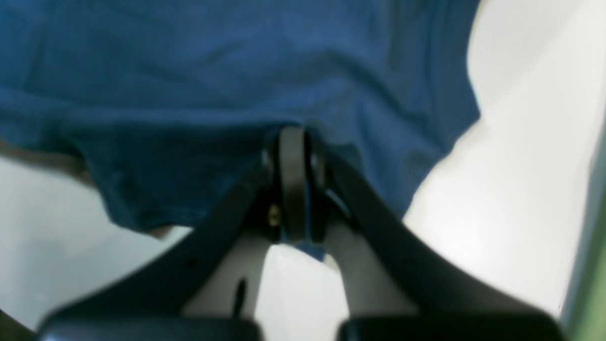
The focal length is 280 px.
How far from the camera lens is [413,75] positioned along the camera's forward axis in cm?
18.2

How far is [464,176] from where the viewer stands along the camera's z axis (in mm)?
185

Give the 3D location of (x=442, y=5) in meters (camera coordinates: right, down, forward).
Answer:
(0.092, -0.109, 0.180)

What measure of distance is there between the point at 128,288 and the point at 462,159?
19.5cm

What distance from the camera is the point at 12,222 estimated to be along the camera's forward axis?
24.0cm

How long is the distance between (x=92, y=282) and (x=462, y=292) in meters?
0.286

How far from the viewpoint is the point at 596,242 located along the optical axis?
6.82 inches

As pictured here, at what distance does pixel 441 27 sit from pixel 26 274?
38.3cm

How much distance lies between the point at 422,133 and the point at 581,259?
131mm

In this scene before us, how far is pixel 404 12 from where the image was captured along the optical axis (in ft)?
0.602

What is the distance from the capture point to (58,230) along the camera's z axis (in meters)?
0.236

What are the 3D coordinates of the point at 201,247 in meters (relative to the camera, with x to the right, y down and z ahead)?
(-0.023, 0.018, 0.063)

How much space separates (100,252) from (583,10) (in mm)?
398

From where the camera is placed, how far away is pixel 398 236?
0.065 metres

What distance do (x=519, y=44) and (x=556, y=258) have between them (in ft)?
0.469

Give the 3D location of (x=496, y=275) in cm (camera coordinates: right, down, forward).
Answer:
(13.2, 7.2, 18.6)

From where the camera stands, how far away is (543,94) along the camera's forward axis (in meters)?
0.176

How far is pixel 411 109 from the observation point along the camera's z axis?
18.0 centimetres
